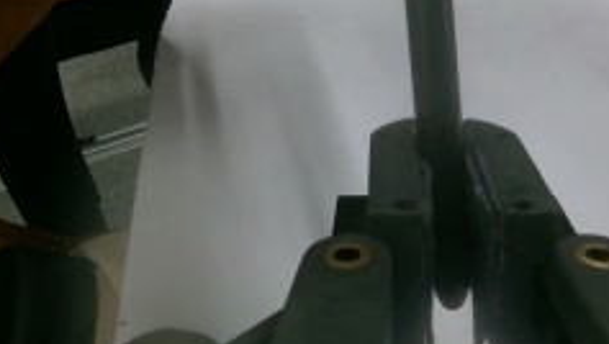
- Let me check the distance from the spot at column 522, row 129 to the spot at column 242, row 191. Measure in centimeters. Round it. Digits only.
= 12
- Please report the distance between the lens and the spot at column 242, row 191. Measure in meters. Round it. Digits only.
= 0.24
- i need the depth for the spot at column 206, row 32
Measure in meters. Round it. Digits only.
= 0.35
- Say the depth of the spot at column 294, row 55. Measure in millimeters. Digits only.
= 305
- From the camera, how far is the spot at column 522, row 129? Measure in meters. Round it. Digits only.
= 0.22
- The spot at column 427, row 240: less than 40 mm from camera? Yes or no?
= no
